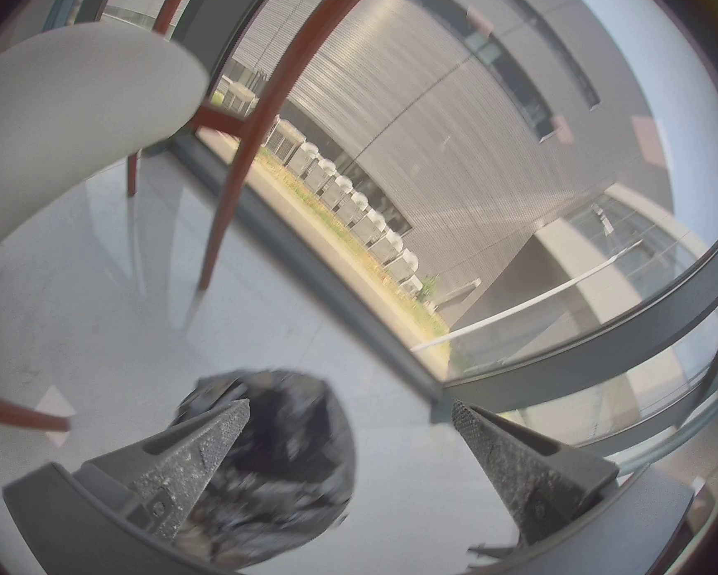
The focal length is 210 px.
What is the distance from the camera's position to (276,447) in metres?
0.20

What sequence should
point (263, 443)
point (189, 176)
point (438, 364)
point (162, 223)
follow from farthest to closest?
1. point (438, 364)
2. point (189, 176)
3. point (162, 223)
4. point (263, 443)

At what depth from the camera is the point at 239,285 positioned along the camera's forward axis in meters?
0.51

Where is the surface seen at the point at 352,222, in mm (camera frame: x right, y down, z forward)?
(-16, -188, 616)

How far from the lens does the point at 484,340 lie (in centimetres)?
72.0

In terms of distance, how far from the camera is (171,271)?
39.1 centimetres

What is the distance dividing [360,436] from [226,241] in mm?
693

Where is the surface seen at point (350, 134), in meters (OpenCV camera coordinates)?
(-0.017, -0.382, 0.475)

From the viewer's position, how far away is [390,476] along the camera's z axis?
555mm

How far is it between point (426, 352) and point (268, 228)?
2.416ft

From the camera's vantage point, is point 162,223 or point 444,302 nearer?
point 162,223

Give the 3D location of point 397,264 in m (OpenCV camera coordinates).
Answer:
(0.118, -0.070, 0.653)

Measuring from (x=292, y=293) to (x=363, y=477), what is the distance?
0.59 m

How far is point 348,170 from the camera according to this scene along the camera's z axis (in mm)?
530

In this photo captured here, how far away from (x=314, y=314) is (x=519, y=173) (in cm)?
66.9

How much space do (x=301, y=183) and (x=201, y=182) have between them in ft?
1.05

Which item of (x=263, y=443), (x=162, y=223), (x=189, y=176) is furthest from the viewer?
(x=189, y=176)

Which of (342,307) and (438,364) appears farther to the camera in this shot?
(438,364)

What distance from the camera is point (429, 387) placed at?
0.84 metres

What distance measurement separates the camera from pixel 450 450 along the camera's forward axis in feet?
2.78

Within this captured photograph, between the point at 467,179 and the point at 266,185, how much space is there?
566mm

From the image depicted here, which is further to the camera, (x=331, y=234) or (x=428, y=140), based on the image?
(x=331, y=234)

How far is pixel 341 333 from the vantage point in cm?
69.4
